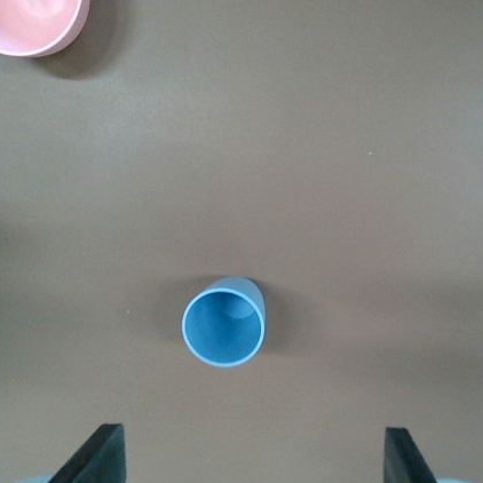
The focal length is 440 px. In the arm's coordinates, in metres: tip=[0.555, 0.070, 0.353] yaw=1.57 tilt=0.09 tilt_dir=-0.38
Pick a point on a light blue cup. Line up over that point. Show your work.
Light blue cup: at (222, 325)
Spot straight below the gripper: (285, 267)
Offset right in the picture ≈ -0.071 m
Offset up in the picture ≈ -0.062 m
Picture right, in the arm's axes = (cos(yaw), sin(yaw)) = (cos(1.57), sin(1.57)) = (0.001, 1.000)
Picture up, in the arm's axes = (-sin(yaw), cos(yaw)) = (-1.000, 0.001)
Move = offset right · picture right + offset up · picture up = -0.071 · (0.001, 1.000) + (-0.062) · (-1.000, 0.001) = (0.062, -0.071) m
Target = tip + move = (0.555, 0.070) + (0.062, -0.071) = (0.617, -0.001) m
Length of the move = √(0.062² + (-0.071)²) = 0.094 m
Lined up before the move (within 0.02 m)? 0.094 ≥ 0.02, so no
